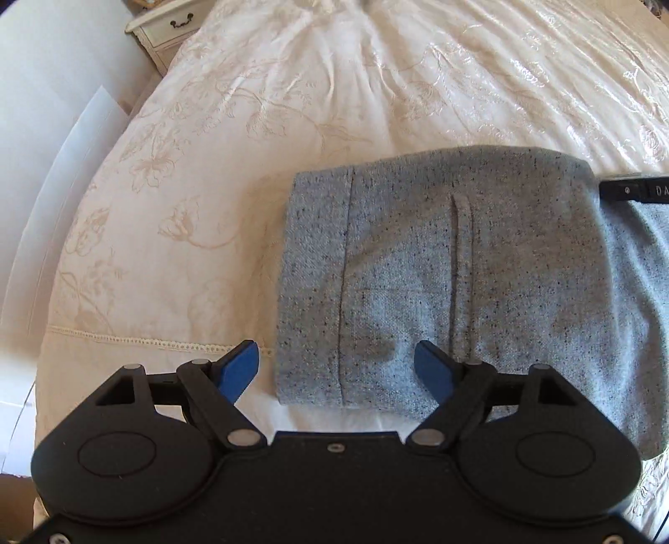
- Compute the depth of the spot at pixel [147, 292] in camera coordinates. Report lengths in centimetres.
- I'd say 22.3cm.
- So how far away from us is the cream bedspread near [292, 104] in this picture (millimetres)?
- Approximately 274mm.
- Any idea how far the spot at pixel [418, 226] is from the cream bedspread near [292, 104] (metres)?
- About 0.186m apart.
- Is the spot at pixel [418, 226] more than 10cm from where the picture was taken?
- yes
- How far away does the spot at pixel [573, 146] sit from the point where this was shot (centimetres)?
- The camera is 22.4cm from the spot at pixel [573, 146].
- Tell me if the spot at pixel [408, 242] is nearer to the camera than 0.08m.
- no
